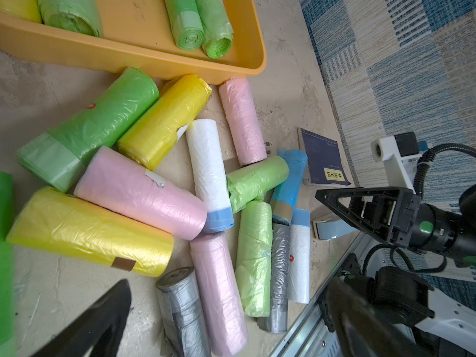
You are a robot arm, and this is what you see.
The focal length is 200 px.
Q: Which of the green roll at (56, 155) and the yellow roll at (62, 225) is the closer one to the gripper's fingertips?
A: the yellow roll
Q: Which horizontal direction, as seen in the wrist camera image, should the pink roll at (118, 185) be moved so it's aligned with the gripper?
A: right
